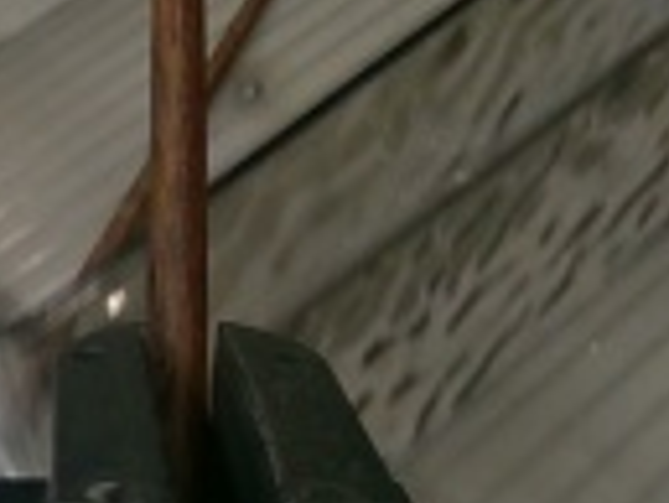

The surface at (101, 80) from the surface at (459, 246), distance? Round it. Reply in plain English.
16 centimetres or so.
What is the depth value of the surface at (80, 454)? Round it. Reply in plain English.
8 centimetres or so.
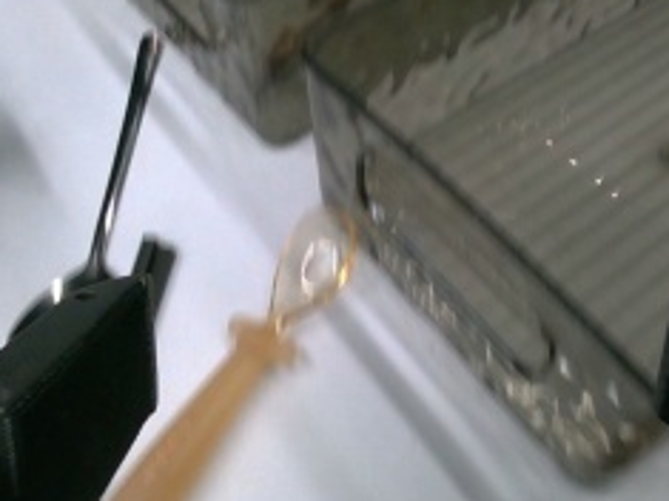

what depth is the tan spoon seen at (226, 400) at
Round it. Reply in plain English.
Maybe 20 centimetres.
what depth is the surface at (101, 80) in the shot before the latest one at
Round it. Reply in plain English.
Close to 33 centimetres.
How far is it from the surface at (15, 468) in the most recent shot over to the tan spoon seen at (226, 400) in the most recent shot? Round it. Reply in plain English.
approx 14 centimetres
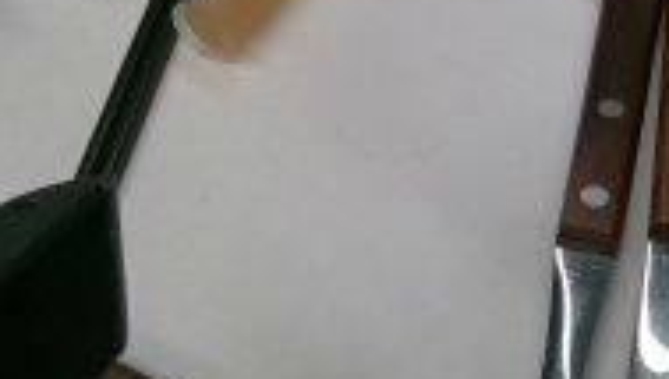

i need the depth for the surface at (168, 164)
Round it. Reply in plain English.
Approximately 21 centimetres.
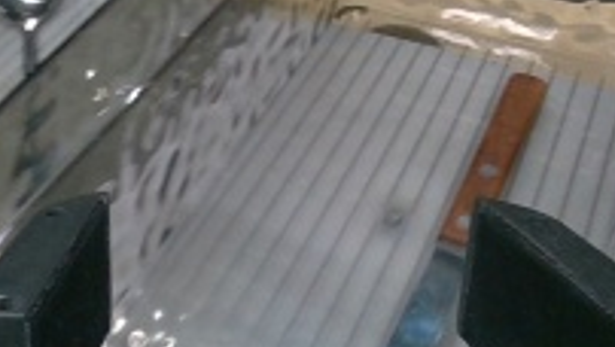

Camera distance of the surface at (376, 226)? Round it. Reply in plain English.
It's about 26 centimetres away.
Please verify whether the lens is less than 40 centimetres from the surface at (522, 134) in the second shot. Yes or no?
yes
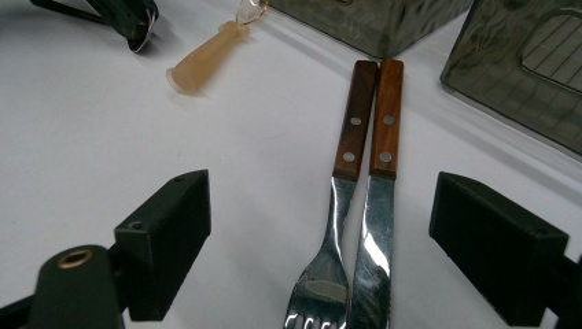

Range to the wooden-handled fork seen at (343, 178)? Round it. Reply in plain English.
That's 15 centimetres.
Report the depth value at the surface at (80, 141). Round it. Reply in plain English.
That's 18 centimetres.
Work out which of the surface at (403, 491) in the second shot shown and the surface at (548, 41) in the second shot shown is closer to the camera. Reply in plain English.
The surface at (403, 491) in the second shot shown, by the look of it.
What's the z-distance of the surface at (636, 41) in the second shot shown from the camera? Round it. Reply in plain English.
I'd estimate 30 centimetres.
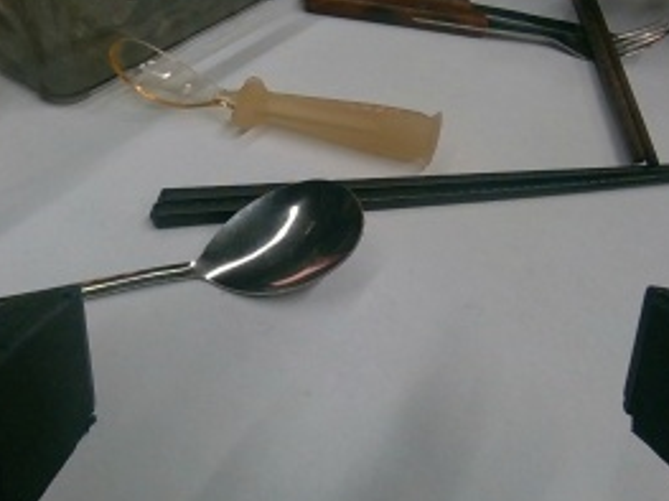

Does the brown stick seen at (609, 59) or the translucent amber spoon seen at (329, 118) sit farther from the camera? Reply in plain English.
That would be the brown stick.
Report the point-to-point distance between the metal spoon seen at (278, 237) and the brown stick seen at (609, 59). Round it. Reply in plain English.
About 23 centimetres.
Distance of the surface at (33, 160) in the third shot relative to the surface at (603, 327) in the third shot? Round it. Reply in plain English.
Straight line: 15 centimetres.
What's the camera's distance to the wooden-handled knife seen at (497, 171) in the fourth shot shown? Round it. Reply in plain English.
Around 27 centimetres.
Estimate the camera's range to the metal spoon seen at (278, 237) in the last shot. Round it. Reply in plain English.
Somewhere near 17 centimetres.
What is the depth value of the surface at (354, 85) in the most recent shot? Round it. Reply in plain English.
Depth: 25 centimetres.
